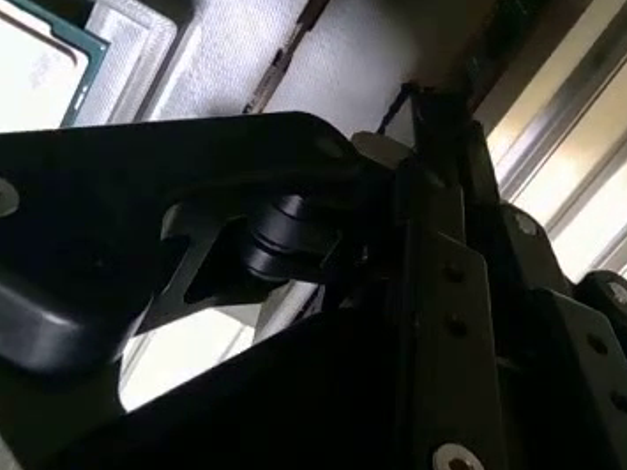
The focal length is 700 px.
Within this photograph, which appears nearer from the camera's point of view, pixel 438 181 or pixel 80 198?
pixel 80 198

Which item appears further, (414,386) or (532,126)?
(532,126)

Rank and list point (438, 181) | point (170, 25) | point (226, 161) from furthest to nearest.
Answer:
1. point (170, 25)
2. point (438, 181)
3. point (226, 161)

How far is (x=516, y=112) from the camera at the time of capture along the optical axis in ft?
0.532

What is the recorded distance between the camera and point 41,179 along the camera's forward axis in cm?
8.3

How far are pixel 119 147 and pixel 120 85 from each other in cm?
7.1

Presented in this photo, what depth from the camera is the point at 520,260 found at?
105 millimetres

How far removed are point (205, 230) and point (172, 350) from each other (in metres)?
0.127

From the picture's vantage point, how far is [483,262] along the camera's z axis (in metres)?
0.096

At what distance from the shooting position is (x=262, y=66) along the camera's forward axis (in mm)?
160

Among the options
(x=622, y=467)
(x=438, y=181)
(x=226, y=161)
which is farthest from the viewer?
(x=438, y=181)

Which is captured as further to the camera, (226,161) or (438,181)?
(438,181)

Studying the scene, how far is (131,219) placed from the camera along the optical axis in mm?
83

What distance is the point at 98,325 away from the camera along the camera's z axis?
7.2 cm

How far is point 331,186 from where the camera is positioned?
0.107 m

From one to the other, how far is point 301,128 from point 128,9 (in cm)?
5.9

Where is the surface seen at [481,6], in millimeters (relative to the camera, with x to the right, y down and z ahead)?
(37, -51, 148)

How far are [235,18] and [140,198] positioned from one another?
0.081 m

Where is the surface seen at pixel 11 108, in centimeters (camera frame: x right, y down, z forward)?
(-6.5, -2.8, 16.0)

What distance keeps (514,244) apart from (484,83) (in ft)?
0.203

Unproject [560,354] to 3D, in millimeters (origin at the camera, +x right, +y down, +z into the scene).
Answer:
(30, 15, 84)

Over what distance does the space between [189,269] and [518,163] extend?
0.101 meters

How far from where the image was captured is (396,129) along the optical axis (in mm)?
155
